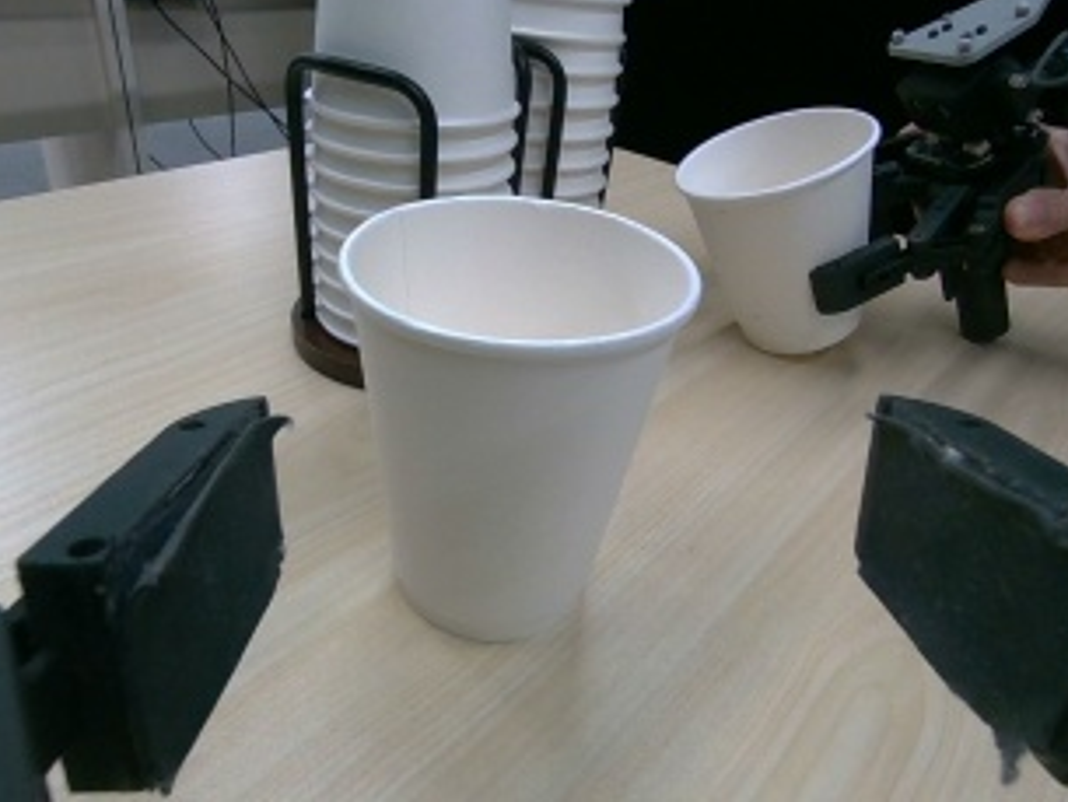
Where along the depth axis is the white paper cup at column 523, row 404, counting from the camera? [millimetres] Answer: 162 millimetres.
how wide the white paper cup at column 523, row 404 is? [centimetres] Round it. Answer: 7 centimetres.
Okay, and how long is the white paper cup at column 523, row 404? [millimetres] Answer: 120 millimetres.
